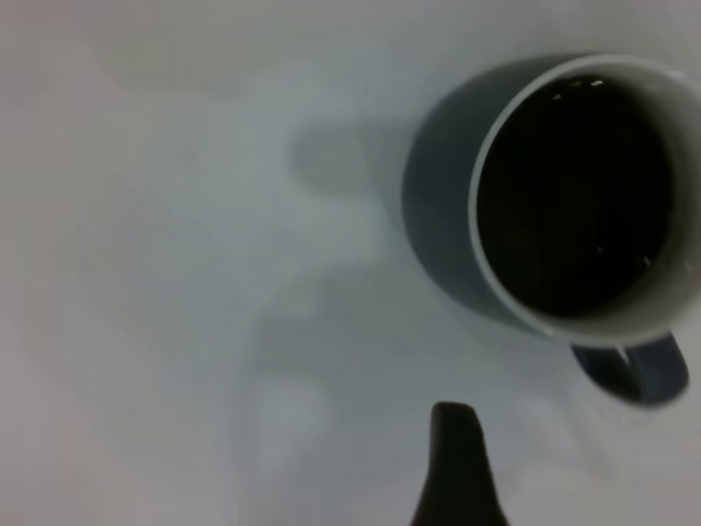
distance from camera to the cup at 438,219 (millimeters)?
=> 280
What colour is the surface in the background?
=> Pale grey or off-white
How far away does the coffee at 575,196 sit from the point where this was shot (millimeters)?
=> 277
Could you work out the distance between the coffee at 575,196 and the cup at 438,219 (millimeters)?
=> 57
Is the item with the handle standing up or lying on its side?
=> It is standing upright.
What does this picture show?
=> A mug holding a dark liquid sits on a pale, smooth surface, with a dark gripper finger poking in from the bottom edge.
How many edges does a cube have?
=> A cube has twelve edges.
